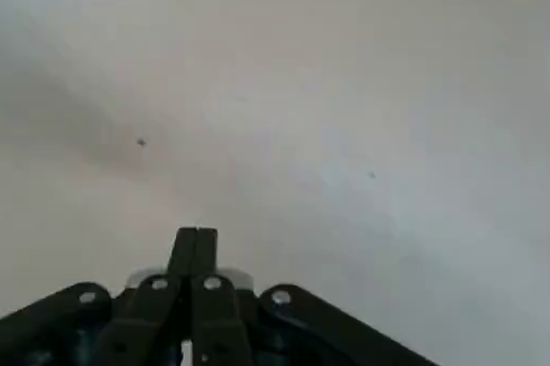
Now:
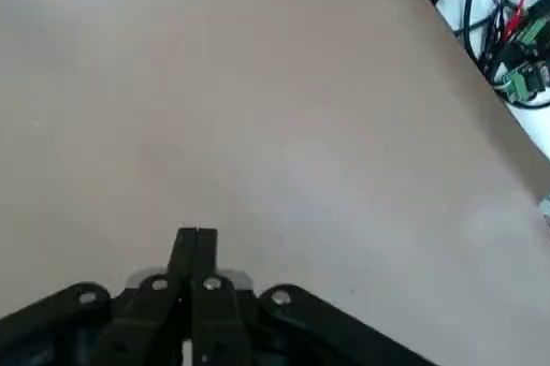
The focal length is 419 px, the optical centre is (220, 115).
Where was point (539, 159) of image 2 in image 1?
out of view
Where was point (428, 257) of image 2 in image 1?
[486, 110]
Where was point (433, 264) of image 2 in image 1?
[496, 121]
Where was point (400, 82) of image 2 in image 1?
out of view
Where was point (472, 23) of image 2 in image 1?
out of view
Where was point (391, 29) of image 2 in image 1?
out of view
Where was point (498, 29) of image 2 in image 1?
out of view
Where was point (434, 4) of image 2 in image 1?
out of view
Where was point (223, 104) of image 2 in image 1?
out of view
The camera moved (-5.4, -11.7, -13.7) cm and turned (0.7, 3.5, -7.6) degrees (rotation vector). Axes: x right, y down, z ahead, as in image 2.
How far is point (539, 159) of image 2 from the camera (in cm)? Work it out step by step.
Same point in image 1: out of view, so can't triangulate
Estimated depth ~ 41.0 cm
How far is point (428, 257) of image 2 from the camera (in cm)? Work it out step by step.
Same point in image 1: (486, 110)
Lens distortion: small
Corrected for the turn = (486, 110) rotated by (-0.7, -3.5, 7.6) degrees = (450, 148)
Parallax in y = 148 - 257 = -109 px
Pixels from centre = 148 - 115 = 33 px
Depth = (focal length * move down - pixels from centre * move ahead) / parallax = (419 * (-11.7) - 33 * (-13.7)) / (-109) = (-4902.3 - (-452.1)) / (-109) = -4450.2 / (-109) = 40.8 cm
